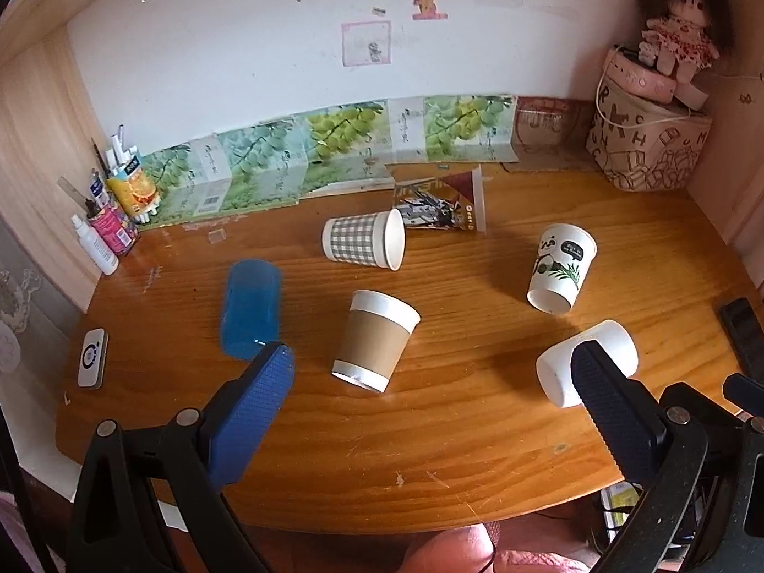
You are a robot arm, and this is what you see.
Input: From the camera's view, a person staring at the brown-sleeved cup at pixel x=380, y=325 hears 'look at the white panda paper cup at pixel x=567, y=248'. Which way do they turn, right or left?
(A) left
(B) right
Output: B
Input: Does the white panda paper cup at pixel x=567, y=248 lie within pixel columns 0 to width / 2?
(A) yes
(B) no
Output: B
